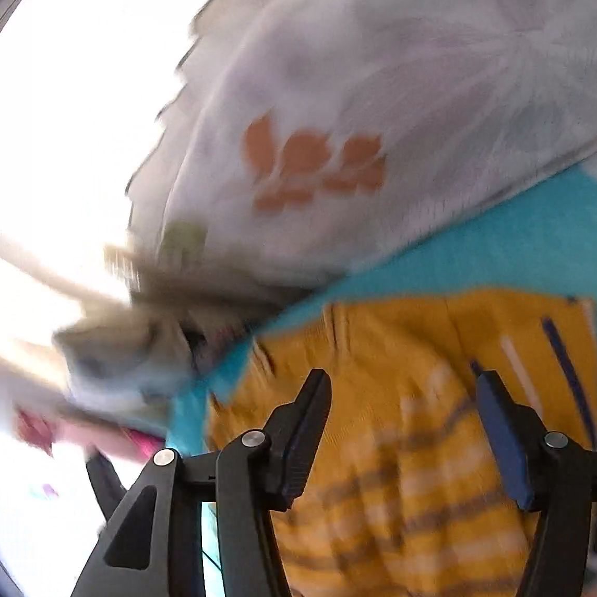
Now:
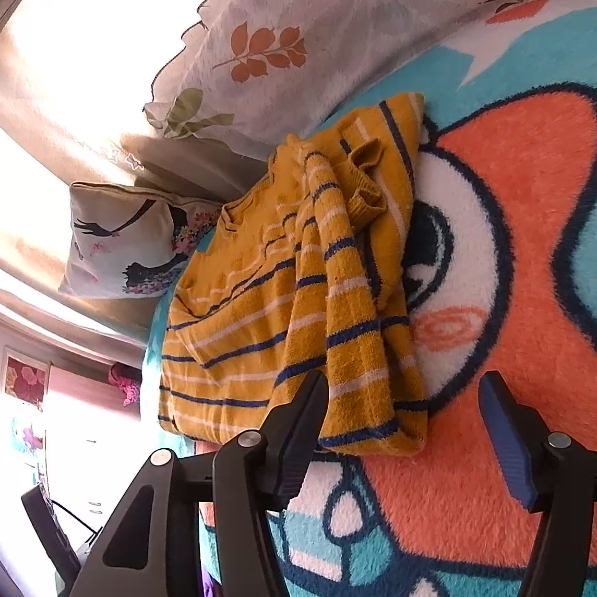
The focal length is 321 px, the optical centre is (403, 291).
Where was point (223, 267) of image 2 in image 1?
hidden
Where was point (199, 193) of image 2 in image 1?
[215, 301]
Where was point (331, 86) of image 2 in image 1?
[417, 217]
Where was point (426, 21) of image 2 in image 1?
[578, 134]
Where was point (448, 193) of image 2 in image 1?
out of view
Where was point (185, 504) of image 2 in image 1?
on the gripper
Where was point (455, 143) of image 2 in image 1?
out of view
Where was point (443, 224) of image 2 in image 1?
out of view
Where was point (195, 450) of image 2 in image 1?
out of view
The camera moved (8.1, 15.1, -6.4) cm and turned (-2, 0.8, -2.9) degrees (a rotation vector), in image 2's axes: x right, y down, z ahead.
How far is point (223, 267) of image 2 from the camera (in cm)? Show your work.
Match in image 1: hidden, so can't triangulate
Depth by eye ≈ 28.8 cm
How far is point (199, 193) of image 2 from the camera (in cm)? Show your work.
Match in image 1: (215, 301)
Lens distortion: too large to triangulate
Depth by eye ≈ 43.8 cm
